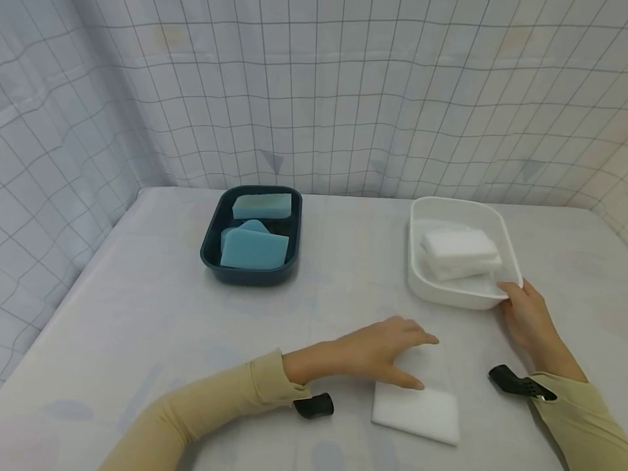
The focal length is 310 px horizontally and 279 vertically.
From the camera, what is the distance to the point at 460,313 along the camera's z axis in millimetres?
520

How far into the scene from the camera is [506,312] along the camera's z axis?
509 mm

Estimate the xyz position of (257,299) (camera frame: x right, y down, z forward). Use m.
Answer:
(-0.093, 0.117, 0.507)

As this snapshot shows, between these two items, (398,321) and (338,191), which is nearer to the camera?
(398,321)

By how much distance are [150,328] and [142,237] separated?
0.23 meters

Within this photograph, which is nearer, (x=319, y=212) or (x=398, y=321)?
(x=398, y=321)

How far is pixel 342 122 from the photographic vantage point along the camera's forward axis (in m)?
0.65

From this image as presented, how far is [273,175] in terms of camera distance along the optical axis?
741 millimetres

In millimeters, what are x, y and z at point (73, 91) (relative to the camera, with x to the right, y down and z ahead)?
(-391, -260, 489)

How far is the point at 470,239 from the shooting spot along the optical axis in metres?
0.54

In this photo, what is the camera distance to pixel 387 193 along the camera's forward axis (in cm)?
78.6

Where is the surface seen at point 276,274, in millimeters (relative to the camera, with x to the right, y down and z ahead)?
(-67, 77, 556)

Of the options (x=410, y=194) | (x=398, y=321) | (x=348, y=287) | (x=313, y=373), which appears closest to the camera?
(x=313, y=373)

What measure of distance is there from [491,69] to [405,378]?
1.818 feet

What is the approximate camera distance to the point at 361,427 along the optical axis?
1.312 ft

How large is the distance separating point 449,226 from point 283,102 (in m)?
0.42

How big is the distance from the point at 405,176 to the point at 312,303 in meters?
0.41

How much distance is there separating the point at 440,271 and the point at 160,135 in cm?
62.6

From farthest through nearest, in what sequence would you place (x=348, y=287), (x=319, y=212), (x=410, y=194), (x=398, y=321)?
(x=410, y=194), (x=319, y=212), (x=348, y=287), (x=398, y=321)

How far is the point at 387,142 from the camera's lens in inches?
26.96

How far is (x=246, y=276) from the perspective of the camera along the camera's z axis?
21.31 inches

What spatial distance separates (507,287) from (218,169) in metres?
0.62
